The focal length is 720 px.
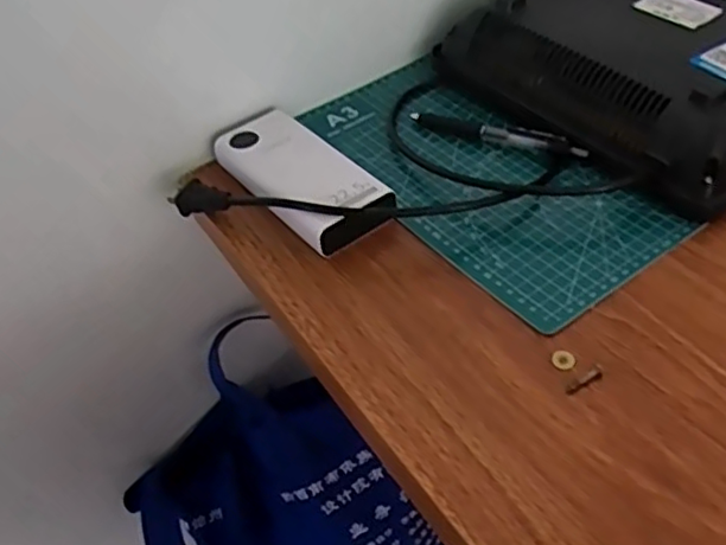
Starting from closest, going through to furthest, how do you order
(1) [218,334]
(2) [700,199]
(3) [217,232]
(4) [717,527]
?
1. (4) [717,527]
2. (2) [700,199]
3. (3) [217,232]
4. (1) [218,334]

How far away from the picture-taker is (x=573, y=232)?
482 mm

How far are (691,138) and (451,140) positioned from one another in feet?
0.57

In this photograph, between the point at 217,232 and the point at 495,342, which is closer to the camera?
the point at 495,342

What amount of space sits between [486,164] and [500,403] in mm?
212

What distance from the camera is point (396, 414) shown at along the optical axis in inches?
15.47

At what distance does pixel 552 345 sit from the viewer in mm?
417

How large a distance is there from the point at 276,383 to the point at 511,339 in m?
0.43

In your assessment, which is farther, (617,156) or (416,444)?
(617,156)

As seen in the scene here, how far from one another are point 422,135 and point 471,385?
0.790 feet

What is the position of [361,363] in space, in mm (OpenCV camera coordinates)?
(-1, 53, 420)

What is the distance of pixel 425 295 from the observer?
45.3cm

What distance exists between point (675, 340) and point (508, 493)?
0.14 metres

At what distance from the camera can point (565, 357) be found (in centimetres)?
41.1

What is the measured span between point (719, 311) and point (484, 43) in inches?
11.06

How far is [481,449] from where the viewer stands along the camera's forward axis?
1.231 ft

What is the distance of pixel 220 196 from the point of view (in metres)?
0.52

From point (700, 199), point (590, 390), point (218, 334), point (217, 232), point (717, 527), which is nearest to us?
point (717, 527)

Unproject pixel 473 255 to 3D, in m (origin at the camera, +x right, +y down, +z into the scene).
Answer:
(0.073, -0.011, 0.473)

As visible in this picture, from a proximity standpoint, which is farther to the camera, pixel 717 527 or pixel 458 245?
pixel 458 245

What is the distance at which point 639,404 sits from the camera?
386 millimetres

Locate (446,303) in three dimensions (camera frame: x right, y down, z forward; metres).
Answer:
(0.052, 0.020, 0.447)

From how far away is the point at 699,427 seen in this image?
373 mm
